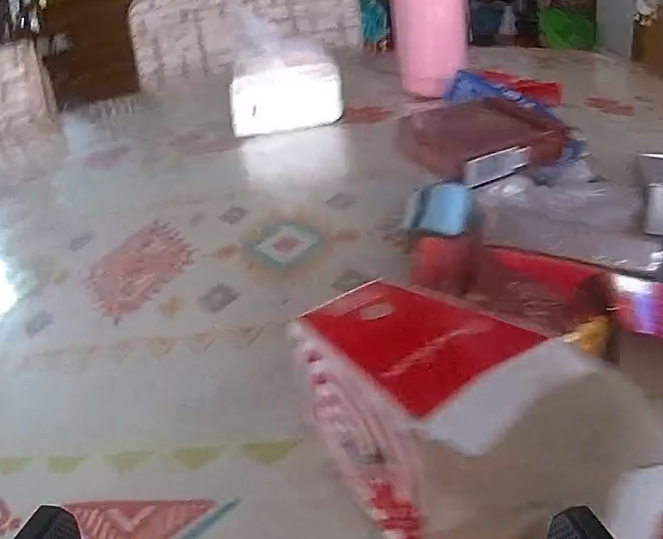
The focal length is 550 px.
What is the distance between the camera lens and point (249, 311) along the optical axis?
0.28m

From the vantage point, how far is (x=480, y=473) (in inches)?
4.69

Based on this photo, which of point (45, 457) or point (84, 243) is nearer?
point (45, 457)

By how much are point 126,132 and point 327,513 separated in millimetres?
493

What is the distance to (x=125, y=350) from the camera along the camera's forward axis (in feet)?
0.87

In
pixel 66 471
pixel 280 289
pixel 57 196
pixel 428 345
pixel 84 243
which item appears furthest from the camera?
pixel 57 196

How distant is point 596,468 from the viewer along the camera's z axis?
0.12 meters

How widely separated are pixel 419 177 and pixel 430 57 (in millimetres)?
178

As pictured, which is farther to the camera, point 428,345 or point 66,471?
point 66,471

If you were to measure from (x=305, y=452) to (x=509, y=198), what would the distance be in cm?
17.0

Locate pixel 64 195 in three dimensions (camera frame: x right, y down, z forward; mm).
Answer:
(-233, -72, 444)

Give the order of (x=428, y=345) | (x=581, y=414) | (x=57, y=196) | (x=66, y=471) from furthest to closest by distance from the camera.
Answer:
(x=57, y=196) > (x=66, y=471) > (x=428, y=345) > (x=581, y=414)

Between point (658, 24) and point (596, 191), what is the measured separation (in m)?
1.73

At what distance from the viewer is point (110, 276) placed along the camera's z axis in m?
0.32

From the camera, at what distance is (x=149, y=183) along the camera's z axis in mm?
432

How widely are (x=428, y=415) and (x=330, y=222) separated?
22.5 cm

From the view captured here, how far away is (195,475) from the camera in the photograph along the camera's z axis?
198 millimetres

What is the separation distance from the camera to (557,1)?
10.124 ft

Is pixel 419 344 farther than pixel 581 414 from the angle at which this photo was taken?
Yes

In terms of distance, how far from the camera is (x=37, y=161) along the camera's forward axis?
1.790ft

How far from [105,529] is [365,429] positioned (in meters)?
0.11

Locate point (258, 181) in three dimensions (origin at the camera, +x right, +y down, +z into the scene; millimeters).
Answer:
(-54, -66, 404)

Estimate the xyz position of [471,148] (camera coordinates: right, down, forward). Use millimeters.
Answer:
(71, -63, 270)
